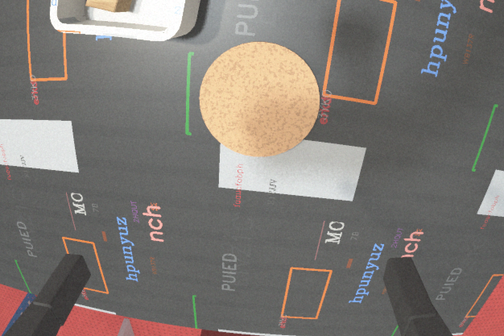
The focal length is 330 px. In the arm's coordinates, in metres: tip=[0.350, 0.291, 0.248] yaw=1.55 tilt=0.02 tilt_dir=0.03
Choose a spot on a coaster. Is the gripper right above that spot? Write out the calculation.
Coaster: at (259, 99)
Going straight down, the gripper lands at: (261, 95)
Error right in the image ≈ -0.001 m
Error up in the image ≈ -0.004 m
Image right, in the arm's axes = (cos(yaw), sin(yaw)) = (cos(1.55), sin(1.55)) = (0.021, 1.000)
Image up, in the arm's axes = (-sin(yaw), cos(yaw)) = (-1.000, 0.021)
Move = error right × image right + error up × image up = -0.001 × (0.021, 1.000) + (-0.004) × (-1.000, 0.021) = (0.004, -0.001) m
Target = tip + move = (0.350, 0.291) + (0.004, -0.001) = (0.354, 0.290) m
Distance to move = √(0.004² + (-0.001)²) = 0.004 m
Lined up (within 0.02 m)? 0.004 < 0.02, so yes
